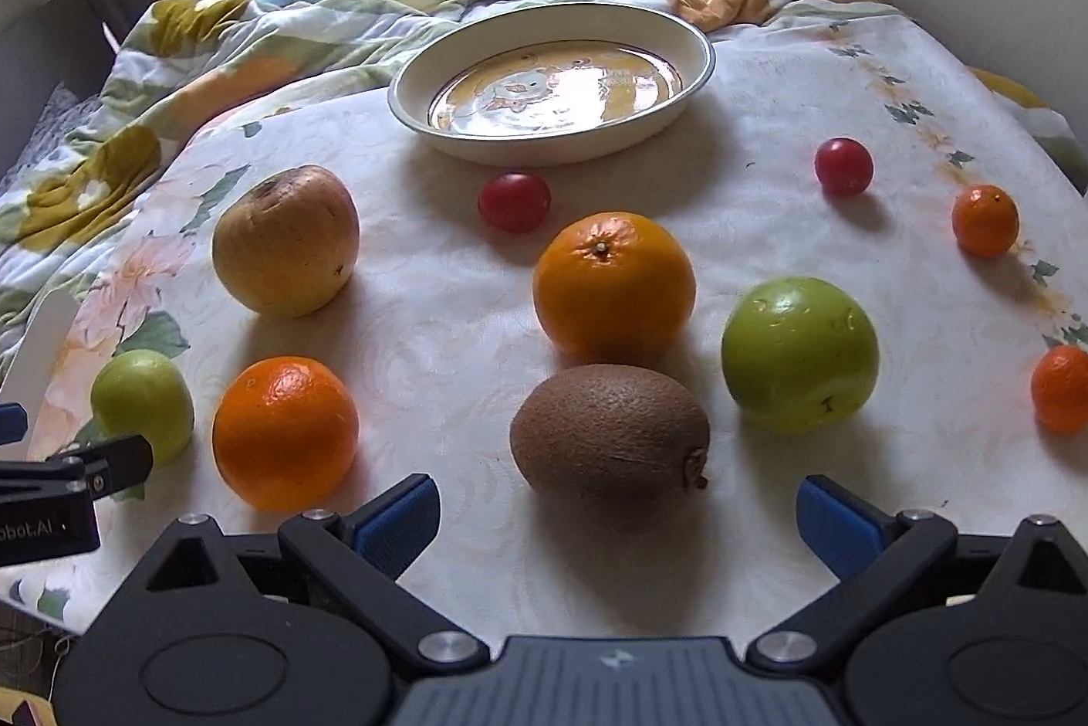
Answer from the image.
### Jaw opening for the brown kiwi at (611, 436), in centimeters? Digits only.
5.9

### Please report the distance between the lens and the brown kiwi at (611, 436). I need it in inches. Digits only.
6.1

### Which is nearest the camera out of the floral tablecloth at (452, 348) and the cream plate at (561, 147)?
floral tablecloth

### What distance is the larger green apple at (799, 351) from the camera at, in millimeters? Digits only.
164

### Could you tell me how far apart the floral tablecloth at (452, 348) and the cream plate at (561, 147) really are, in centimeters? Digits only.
10.9

